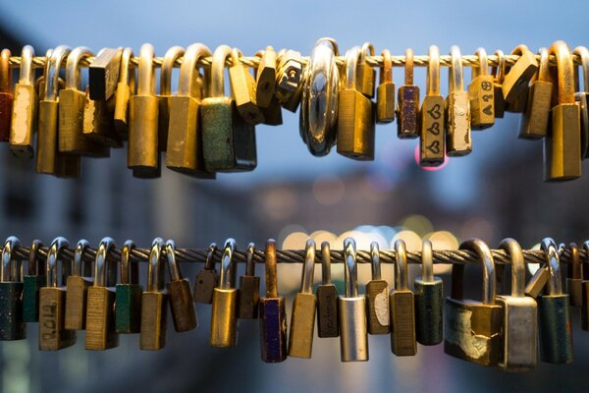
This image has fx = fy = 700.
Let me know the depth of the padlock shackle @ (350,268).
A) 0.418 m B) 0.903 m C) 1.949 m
A) 0.418 m
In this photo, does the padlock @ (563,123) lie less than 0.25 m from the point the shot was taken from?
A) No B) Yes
A) No
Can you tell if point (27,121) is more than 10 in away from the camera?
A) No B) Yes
B) Yes
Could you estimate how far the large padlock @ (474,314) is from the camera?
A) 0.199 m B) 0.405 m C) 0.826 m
B) 0.405 m
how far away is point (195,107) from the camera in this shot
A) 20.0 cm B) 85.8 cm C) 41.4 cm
C) 41.4 cm
